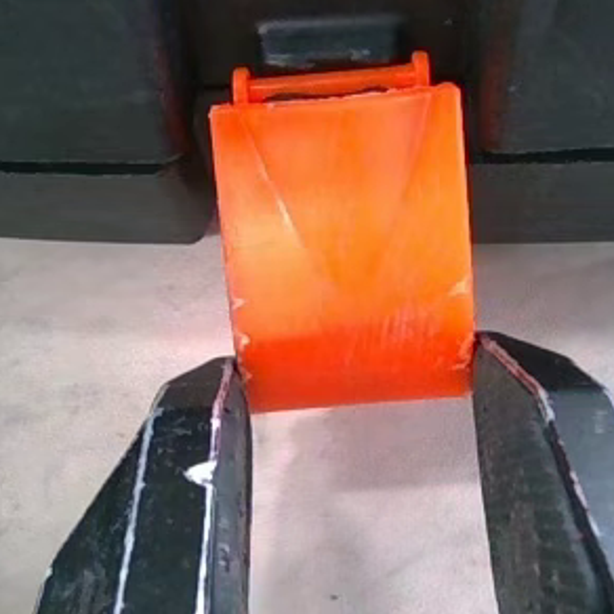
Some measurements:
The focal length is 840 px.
### Is the width of the orange latch above 0.014 m?
Options: No | Yes
Yes

### Need depth of the orange latch from the camera.
Options: 0.09 m | 0.06 m | 0.03 m | 0.04 m
0.09 m

